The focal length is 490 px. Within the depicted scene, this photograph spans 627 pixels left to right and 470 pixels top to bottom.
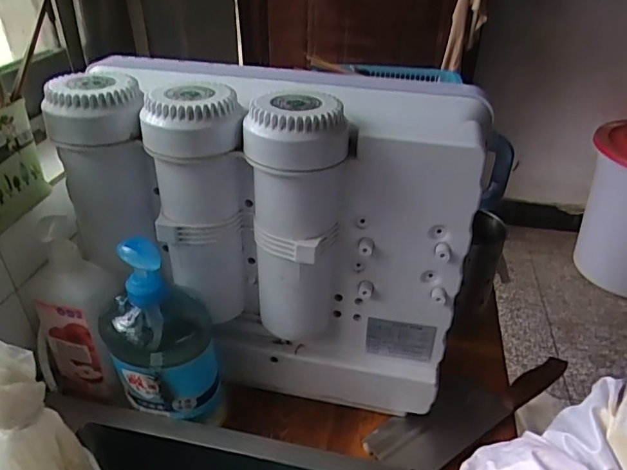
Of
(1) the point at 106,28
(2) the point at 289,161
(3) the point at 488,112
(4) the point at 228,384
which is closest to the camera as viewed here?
(2) the point at 289,161

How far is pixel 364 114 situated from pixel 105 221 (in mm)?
312

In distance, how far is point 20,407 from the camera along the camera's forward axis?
29.2cm

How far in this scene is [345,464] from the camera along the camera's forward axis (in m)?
0.532

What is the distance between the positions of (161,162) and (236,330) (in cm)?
24.2

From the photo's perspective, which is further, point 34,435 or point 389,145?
point 389,145

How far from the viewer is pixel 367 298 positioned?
1.828 feet

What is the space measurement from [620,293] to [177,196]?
6.454ft

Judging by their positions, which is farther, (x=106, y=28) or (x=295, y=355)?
(x=106, y=28)

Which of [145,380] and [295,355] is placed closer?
[145,380]

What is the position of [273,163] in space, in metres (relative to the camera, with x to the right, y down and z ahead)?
(-0.036, -0.064, 0.446)

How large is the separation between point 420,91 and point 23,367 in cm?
44.2

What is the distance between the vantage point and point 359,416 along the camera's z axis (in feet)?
2.086

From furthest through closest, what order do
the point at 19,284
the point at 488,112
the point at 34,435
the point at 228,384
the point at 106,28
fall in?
the point at 106,28
the point at 228,384
the point at 19,284
the point at 488,112
the point at 34,435

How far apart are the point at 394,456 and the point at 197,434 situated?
232 mm

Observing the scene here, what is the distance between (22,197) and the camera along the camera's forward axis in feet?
1.770

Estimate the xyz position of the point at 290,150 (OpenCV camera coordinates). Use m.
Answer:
(-0.020, -0.075, 0.437)

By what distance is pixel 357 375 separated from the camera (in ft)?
1.970

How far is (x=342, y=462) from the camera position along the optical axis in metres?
0.535

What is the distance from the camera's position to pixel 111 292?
1.799ft

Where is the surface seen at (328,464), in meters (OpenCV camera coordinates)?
(0.016, 0.247, 0.530)

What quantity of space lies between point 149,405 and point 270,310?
0.568 feet

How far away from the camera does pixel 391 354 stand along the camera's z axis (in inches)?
23.52
